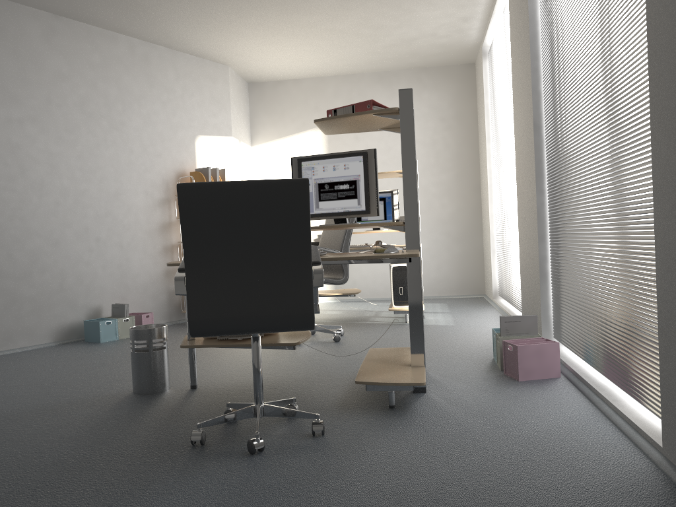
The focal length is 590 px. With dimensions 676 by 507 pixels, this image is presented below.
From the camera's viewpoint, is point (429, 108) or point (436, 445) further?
point (429, 108)

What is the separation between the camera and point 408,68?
7.58 metres

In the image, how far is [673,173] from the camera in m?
1.80

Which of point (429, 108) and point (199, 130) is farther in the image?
point (429, 108)

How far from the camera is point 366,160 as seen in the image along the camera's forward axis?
326 cm

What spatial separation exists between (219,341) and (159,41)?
4154mm

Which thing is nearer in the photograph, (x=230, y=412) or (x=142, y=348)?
(x=230, y=412)

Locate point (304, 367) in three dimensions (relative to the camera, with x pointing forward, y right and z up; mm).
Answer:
(3784, -220, -736)

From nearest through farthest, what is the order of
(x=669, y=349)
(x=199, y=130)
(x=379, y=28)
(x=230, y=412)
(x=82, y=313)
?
(x=669, y=349) → (x=230, y=412) → (x=82, y=313) → (x=379, y=28) → (x=199, y=130)

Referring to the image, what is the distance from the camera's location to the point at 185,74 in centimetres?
655

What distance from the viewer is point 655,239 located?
77.0 inches

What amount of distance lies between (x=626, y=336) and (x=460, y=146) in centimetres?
532

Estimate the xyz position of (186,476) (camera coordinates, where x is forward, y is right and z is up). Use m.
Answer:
(2.06, -0.53, -0.79)

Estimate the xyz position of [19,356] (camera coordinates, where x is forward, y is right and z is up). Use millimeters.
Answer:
(4713, -2565, -832)

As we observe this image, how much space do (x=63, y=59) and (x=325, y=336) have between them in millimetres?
3494

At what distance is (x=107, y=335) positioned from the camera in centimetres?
528

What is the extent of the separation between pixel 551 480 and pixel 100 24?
220 inches

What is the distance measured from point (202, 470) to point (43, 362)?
9.49 ft

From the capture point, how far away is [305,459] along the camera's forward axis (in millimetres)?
2176

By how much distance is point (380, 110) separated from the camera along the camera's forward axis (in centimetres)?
302

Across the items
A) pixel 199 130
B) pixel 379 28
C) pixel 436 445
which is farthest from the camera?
pixel 199 130

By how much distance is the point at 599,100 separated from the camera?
2703mm

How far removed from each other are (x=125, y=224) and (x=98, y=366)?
6.77 feet
